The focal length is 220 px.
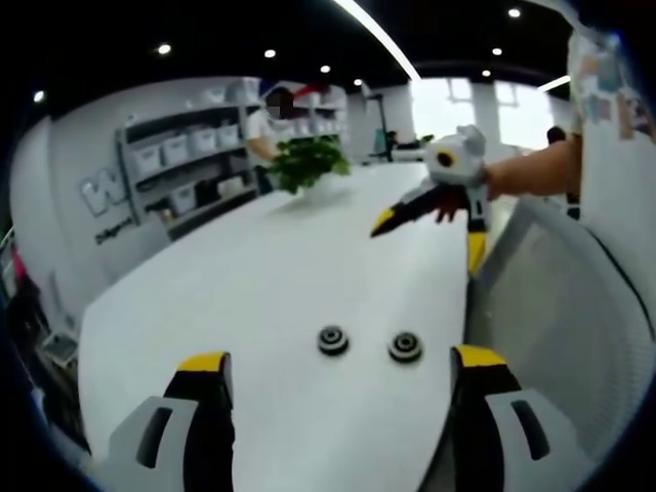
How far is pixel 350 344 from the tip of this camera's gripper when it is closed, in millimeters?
181

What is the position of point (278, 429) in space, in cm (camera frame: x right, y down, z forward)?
(-6.5, 20.0, 17.9)

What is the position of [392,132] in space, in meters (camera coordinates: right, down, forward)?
(1.190, -2.539, 4.013)

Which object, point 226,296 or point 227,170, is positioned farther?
point 227,170

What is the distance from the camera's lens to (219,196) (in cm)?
208.6

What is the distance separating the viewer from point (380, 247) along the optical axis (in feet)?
1.646

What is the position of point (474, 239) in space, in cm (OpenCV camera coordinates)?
(16.3, -1.6, 22.0)

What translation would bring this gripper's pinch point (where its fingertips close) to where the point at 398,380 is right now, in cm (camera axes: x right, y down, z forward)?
(7.0, 9.3, 10.3)

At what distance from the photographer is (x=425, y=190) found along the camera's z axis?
0.281 m

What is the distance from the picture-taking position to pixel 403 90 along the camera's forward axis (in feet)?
12.115

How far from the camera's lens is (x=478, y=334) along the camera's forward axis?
260 millimetres

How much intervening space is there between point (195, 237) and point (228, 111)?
1.921 meters

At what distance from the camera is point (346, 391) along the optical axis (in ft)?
0.721

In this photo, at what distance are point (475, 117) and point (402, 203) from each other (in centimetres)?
493.9

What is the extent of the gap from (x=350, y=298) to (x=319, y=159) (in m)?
0.622

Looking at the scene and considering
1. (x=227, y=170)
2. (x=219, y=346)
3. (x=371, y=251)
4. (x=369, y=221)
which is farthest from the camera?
(x=227, y=170)

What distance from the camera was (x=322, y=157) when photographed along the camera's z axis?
79.0 cm

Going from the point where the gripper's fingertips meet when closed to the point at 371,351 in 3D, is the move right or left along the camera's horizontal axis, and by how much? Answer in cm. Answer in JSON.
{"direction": "right", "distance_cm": 4.4}

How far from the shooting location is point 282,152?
851 millimetres

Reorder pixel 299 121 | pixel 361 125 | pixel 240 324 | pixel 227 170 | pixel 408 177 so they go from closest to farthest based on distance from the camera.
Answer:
1. pixel 240 324
2. pixel 408 177
3. pixel 227 170
4. pixel 299 121
5. pixel 361 125

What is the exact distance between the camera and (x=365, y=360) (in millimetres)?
255

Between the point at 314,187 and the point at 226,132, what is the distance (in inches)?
69.60

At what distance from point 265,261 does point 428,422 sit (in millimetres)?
490

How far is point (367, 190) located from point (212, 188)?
180.9 cm

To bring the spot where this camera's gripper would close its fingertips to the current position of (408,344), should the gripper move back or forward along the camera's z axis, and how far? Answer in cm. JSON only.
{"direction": "forward", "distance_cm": 12.6}

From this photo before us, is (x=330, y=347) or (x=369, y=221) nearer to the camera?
(x=330, y=347)

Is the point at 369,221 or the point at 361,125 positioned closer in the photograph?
the point at 369,221
